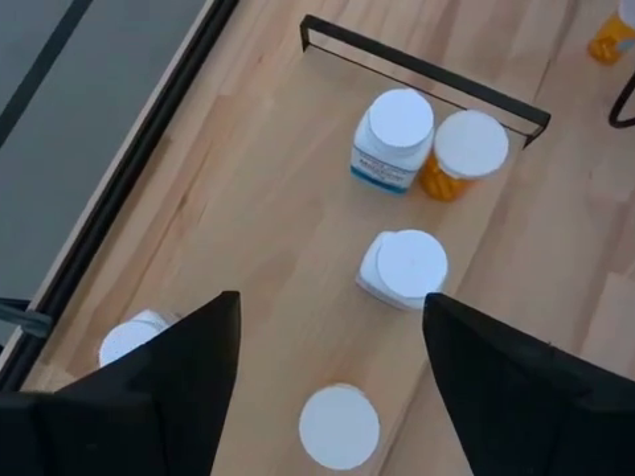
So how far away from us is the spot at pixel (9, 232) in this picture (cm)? Estimated at 136.9 centimeters.
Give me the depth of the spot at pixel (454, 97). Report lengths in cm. The camera is 34.9 centimeters from the spot at pixel (454, 97).
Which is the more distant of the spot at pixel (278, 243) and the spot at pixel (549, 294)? The spot at pixel (549, 294) sits farther back.
